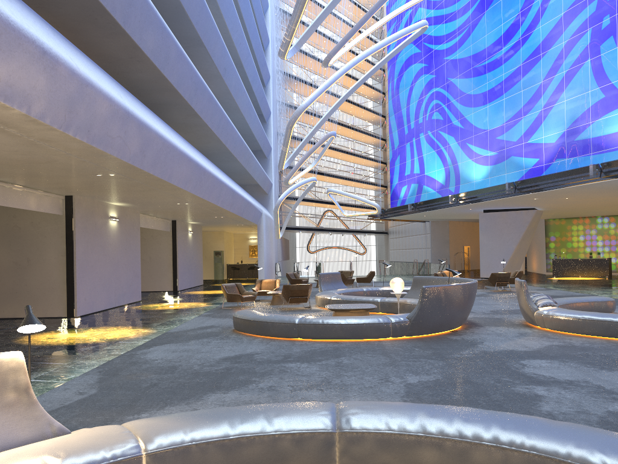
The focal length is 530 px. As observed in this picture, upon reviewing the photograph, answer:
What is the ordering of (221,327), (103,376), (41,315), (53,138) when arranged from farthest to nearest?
(41,315) > (221,327) > (53,138) > (103,376)

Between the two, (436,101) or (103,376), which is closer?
(103,376)

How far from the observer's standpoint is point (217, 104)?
58.5ft

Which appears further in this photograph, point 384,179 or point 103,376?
point 384,179

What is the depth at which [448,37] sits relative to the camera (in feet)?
106

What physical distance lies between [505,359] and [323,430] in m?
4.95

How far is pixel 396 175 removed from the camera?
130 ft

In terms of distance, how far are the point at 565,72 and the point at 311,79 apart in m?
27.9

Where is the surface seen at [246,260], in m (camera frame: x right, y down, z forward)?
(-4.98, 0.78, 42.67)

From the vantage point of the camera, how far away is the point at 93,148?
890cm

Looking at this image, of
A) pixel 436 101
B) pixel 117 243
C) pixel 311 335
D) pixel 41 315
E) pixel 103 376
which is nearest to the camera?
pixel 103 376

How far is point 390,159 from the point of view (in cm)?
4049

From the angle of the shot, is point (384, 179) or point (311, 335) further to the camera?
point (384, 179)

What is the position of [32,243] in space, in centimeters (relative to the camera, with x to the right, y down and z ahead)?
(-781, -20, 1510)

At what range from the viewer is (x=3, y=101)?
20.4ft

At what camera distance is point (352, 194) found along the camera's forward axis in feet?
124

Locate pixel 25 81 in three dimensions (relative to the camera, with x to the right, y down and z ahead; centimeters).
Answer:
(-341, -202, 643)

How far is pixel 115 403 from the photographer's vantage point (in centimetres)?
596

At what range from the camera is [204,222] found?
93.4ft

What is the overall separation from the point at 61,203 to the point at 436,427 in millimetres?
13933

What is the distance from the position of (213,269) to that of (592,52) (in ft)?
87.1

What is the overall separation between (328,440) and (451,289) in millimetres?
6993

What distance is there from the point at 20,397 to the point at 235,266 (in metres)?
34.8
